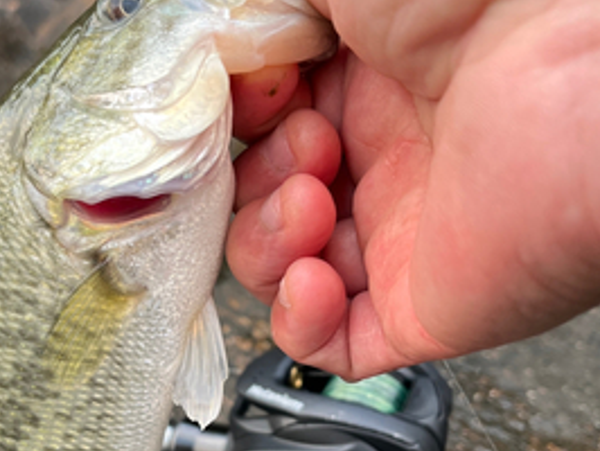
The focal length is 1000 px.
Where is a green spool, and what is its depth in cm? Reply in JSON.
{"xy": [371, 393], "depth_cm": 30.3}
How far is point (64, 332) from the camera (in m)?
0.24
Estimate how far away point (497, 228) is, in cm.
19.8
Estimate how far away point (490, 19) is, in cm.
20.1
